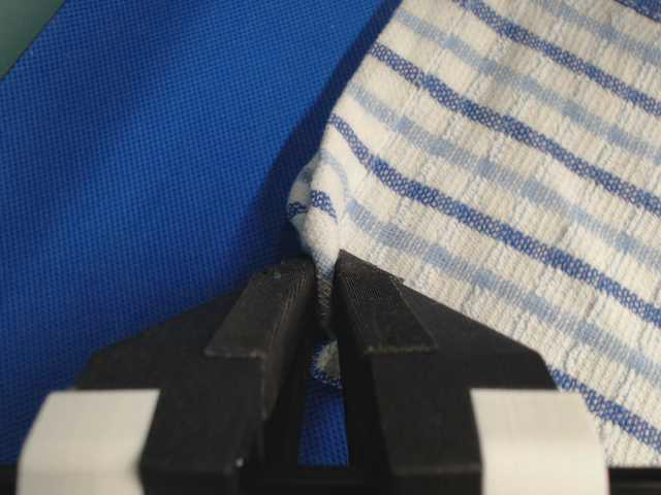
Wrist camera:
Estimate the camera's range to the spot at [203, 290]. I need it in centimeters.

15.5 centimeters

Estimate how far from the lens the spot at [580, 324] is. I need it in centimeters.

14.8 centimeters

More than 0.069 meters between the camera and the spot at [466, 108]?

yes

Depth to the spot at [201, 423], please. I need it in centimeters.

7.5 centimeters

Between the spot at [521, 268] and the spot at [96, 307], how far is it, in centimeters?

10.0 centimeters

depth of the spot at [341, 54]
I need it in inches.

6.8 inches

